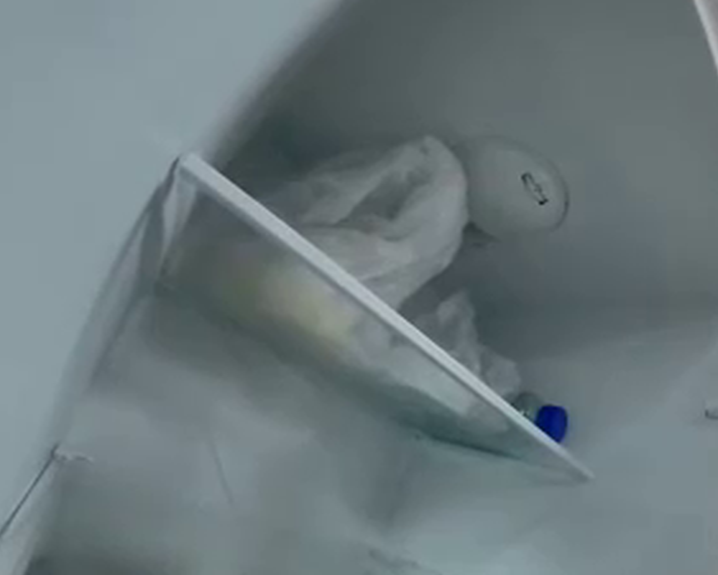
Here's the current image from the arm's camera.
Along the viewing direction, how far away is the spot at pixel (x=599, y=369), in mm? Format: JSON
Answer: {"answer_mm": 380}
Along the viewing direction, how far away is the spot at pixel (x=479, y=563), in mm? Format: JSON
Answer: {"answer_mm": 342}
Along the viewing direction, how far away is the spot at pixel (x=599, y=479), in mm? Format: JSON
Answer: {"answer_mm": 302}
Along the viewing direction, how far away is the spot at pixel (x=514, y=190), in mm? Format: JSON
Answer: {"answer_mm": 357}
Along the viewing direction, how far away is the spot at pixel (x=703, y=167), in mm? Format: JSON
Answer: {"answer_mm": 240}
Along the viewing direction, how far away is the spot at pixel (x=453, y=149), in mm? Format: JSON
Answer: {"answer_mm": 364}
